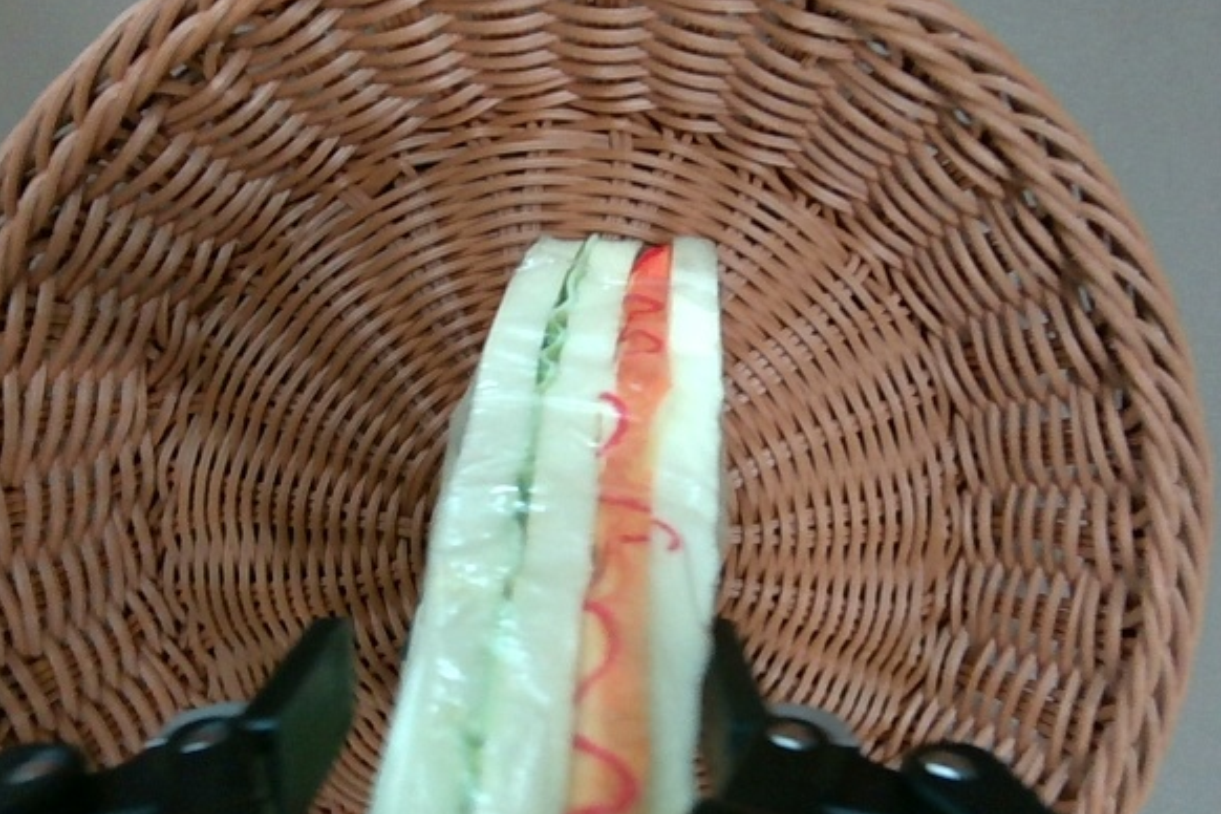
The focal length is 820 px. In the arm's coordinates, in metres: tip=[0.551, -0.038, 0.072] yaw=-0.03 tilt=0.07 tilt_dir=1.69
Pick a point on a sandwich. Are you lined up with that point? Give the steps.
Sandwich: pixel (523, 689)
Spot straight below the gripper: (528, 649)
Gap right in the picture ≈ 0.003 m
Gap up in the picture ≈ 0.011 m, ignoring height (the point only appears below the landing spot because of the viewpoint)
Picture right, in the arm's axes = (cos(yaw), sin(yaw)) = (cos(-0.03), sin(-0.03)) = (1.000, -0.030)
Picture up, in the arm's axes = (-sin(yaw), cos(yaw)) = (0.030, 1.000)
Move = gap right · picture right + gap up · picture up = 0.003 · (1.000, -0.030) + 0.011 · (0.030, 1.000) = (0.003, 0.011) m
Goal = tip + move = (0.551, -0.038) + (0.003, 0.011) = (0.554, -0.027) m
Length of the move = √(0.003² + 0.011²) = 0.011 m
Lined up (within 0.02 m)? 0.011 < 0.02, so yes
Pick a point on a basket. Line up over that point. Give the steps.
Basket: pixel (227, 296)
Spot straight below the gripper: (528, 649)
Gap right in the picture ≈ -0.085 m
Gap up in the picture ≈ 0.071 m
Picture right, in the arm's axes = (cos(yaw), sin(yaw)) = (cos(-0.03), sin(-0.03)) = (1.000, -0.030)
Picture up, in the arm's axes = (-sin(yaw), cos(yaw)) = (0.030, 1.000)
Move = gap right · picture right + gap up · picture up = -0.085 · (1.000, -0.030) + 0.071 · (0.030, 1.000) = (-0.083, 0.074) m
Goal = tip + move = (0.551, -0.038) + (-0.083, 0.074) = (0.468, 0.036) m
Length of the move = √((-0.083)² + 0.074²) = 0.111 m
Lined up before the move (within 0.02 m)? 0.111 ≥ 0.02, so no
